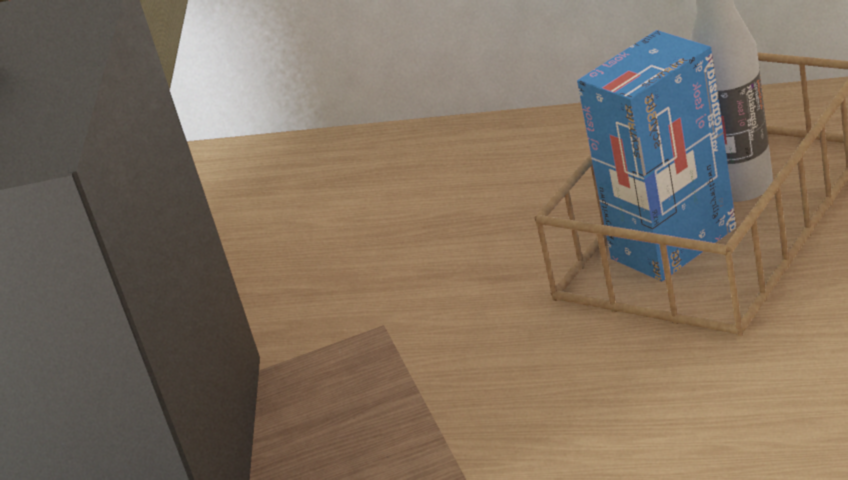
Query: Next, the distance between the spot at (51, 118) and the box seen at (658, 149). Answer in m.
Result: around 0.52 m
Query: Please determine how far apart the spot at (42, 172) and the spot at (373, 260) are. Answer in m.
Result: around 0.56 m
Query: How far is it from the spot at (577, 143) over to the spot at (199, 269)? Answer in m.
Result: around 0.49 m
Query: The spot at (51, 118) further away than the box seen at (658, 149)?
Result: no
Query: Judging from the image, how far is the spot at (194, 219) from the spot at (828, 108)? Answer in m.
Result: around 0.55 m
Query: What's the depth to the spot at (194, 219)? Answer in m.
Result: around 1.36 m
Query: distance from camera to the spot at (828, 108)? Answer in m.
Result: around 1.48 m
